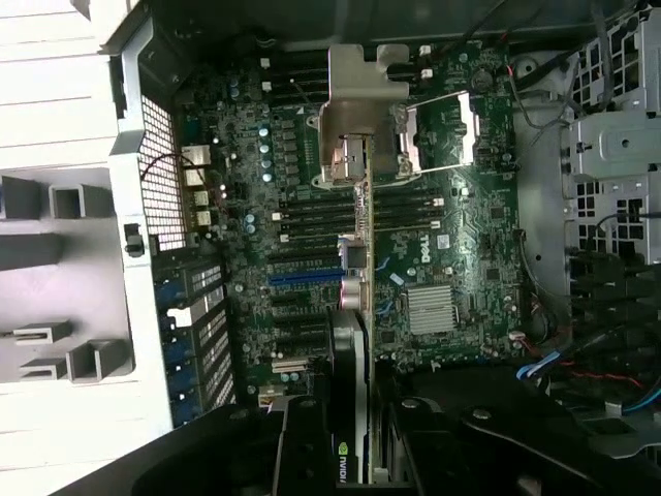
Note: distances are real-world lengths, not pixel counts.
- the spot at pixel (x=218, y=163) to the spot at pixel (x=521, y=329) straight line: 13.0 in
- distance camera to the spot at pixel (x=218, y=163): 14.8 in
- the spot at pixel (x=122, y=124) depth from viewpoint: 9.6 in
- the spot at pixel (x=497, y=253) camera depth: 15.3 in
